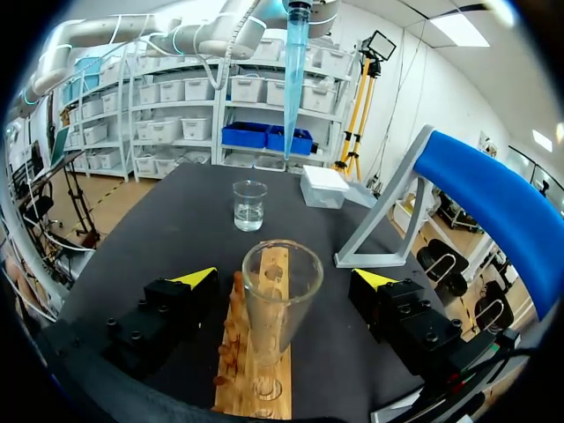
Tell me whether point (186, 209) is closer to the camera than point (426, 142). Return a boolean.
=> False
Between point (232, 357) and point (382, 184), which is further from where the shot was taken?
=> Point (382, 184)
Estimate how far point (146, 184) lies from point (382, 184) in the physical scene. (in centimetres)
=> 317.9 cm
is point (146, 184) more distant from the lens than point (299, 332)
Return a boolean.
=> True
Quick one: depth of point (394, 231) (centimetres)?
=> 43.8 cm
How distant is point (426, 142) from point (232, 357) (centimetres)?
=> 35.3 cm
